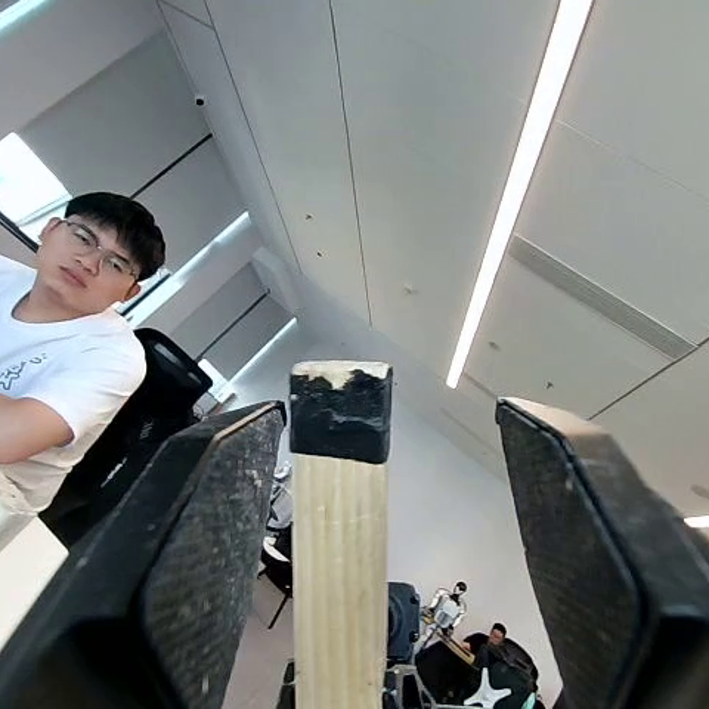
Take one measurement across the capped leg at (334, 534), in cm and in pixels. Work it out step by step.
True span ≈ 2.3 cm
Opposite edges: (293, 534), (387, 534)
Apparent span = 387 - 293 = 94 px
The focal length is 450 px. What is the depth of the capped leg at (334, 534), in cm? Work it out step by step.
Depth = focal length × true span / apparent span = 450 × 2.3 / 94 = 11.0 cm
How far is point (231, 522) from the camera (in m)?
0.075
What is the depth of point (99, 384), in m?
0.905
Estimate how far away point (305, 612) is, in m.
0.109
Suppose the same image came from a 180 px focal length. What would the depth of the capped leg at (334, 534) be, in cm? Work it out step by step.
Depth = focal length × true span / apparent span = 180 × 2.3 / 94 = 4.4 cm
